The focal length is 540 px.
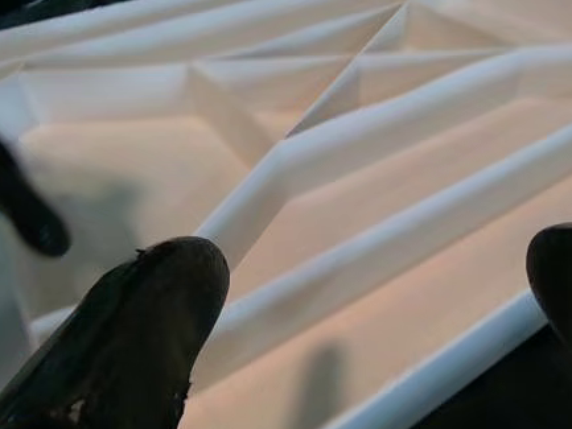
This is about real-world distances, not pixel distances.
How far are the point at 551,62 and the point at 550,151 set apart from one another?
3.45 inches

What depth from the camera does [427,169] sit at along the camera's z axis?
0.225 meters

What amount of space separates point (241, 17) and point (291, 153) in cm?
16.5

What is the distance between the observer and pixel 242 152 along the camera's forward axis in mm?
250

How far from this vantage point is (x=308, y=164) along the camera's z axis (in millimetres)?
224

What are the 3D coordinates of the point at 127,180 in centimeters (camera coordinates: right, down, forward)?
(-7.0, -1.6, 24.7)

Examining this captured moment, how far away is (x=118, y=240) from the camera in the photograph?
212mm

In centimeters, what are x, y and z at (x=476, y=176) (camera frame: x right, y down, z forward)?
(7.1, -1.4, 19.5)

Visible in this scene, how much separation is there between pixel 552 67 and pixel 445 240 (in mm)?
146

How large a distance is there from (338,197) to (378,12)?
0.562 ft

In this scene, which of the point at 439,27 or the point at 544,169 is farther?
the point at 439,27

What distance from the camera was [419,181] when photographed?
219 millimetres

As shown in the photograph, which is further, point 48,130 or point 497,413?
point 48,130

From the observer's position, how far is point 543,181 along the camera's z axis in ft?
0.677

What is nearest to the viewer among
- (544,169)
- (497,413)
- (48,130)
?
(497,413)

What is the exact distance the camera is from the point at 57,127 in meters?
0.289

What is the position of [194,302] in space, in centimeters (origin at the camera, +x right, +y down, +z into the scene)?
(-1.5, 1.4, 9.1)

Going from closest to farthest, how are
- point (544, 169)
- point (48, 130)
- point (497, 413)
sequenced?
point (497, 413)
point (544, 169)
point (48, 130)

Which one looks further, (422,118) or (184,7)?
(184,7)

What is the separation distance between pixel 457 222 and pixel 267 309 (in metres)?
0.077

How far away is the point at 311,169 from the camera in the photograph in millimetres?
224

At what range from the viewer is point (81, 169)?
256mm
